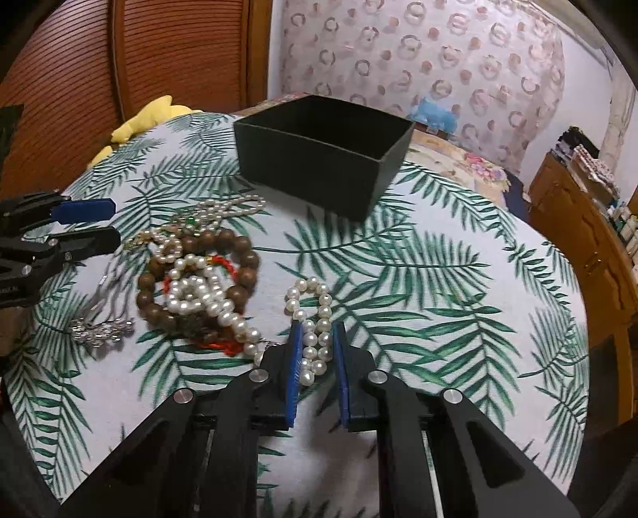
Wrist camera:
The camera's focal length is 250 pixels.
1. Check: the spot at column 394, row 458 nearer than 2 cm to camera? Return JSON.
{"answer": false}
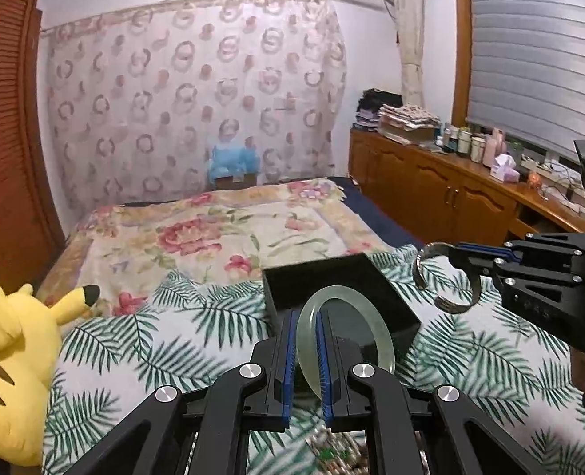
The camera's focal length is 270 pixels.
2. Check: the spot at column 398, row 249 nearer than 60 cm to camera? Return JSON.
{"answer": false}
